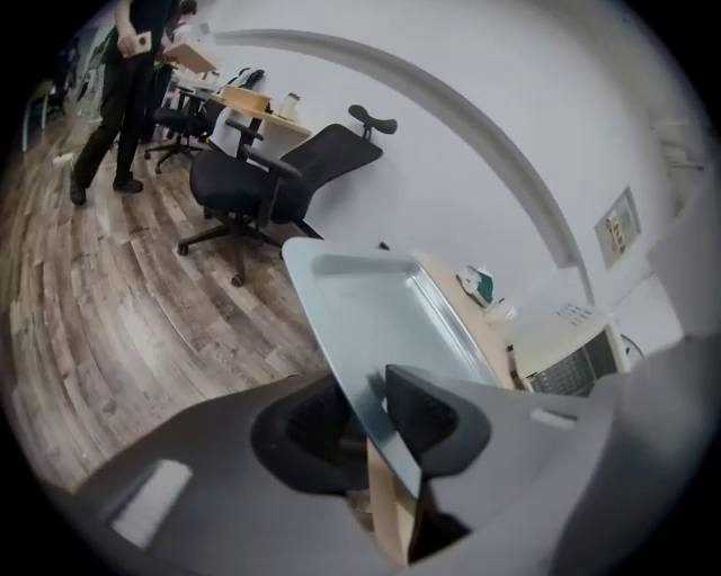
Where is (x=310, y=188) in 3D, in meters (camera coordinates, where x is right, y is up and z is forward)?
(-0.269, 0.499, 0.760)

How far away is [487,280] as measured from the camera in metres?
0.463

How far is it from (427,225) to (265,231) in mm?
1192

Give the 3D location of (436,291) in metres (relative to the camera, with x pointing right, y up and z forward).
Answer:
(0.092, -0.005, 0.207)

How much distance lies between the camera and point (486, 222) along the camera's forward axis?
36.99 inches

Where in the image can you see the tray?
(371,316)

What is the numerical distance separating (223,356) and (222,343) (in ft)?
0.188

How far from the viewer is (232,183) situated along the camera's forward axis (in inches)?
20.66

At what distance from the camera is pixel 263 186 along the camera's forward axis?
641 mm

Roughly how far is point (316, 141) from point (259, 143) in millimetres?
743

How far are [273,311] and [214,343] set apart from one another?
0.340 m

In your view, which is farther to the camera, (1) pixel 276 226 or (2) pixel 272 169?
(1) pixel 276 226

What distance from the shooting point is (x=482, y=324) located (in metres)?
0.384

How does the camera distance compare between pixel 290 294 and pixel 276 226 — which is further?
pixel 276 226

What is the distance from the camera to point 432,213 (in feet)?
3.403

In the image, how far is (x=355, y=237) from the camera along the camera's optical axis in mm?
1305

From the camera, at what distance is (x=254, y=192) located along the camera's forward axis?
57.8cm

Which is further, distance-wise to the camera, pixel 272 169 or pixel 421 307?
pixel 272 169
